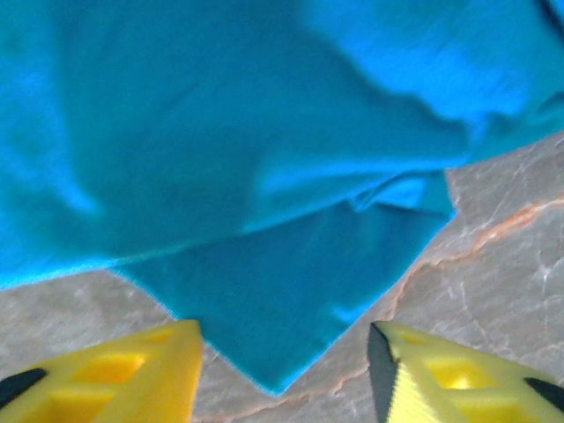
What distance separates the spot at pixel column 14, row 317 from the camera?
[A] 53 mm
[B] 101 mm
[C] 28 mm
B
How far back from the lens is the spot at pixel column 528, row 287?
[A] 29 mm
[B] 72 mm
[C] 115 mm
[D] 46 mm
C
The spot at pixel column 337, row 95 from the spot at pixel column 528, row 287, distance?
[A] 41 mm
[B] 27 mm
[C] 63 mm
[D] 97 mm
D
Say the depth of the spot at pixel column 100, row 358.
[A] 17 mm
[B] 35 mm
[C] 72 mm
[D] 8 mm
C
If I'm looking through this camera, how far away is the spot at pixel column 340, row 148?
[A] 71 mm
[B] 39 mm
A
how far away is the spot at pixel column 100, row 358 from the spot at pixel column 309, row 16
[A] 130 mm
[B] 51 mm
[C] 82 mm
C
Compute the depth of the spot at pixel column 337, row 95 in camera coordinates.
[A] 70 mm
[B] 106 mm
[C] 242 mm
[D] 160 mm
A
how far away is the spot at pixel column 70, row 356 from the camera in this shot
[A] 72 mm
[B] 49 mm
A
